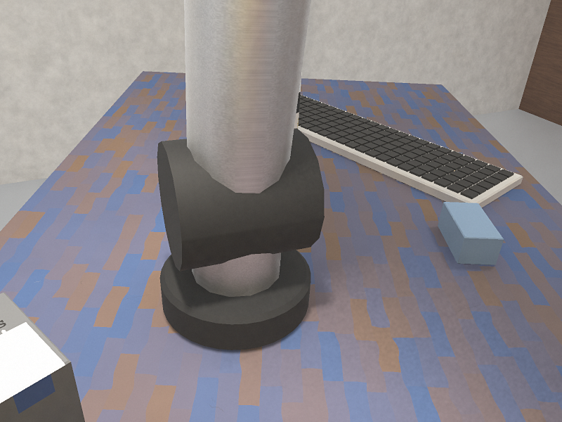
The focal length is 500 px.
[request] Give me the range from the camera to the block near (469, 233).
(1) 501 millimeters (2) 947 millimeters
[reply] 1
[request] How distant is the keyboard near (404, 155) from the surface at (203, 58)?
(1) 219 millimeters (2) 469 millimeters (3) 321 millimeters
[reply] 2
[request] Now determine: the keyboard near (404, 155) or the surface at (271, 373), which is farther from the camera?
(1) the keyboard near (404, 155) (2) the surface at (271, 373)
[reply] 1
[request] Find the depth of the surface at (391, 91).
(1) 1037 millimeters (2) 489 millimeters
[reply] 1
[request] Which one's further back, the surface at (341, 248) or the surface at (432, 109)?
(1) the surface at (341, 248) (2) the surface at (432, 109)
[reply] 2
